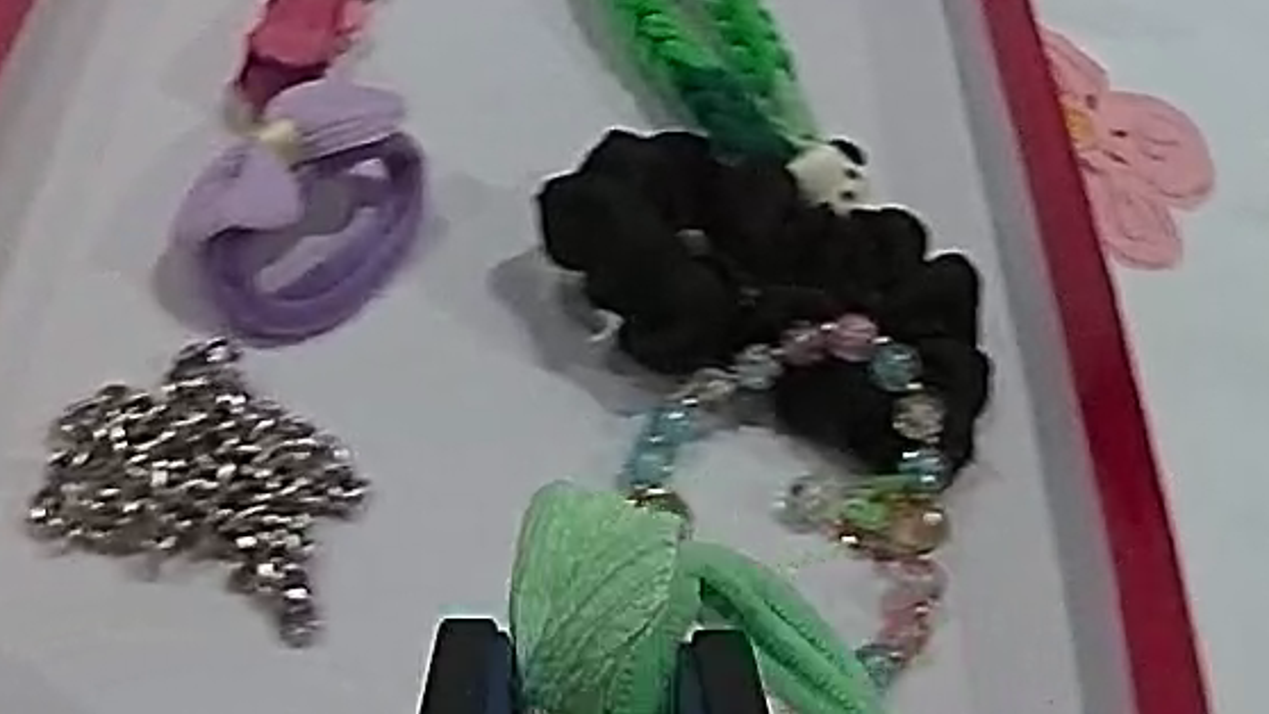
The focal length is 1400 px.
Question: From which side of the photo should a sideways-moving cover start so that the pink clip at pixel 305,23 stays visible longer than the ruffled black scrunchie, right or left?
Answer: Right.

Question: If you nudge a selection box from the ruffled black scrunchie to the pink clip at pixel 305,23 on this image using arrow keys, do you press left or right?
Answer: Left.

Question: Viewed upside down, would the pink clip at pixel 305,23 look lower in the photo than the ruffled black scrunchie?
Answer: Yes.

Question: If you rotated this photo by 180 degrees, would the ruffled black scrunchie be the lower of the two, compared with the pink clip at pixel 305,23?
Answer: No.

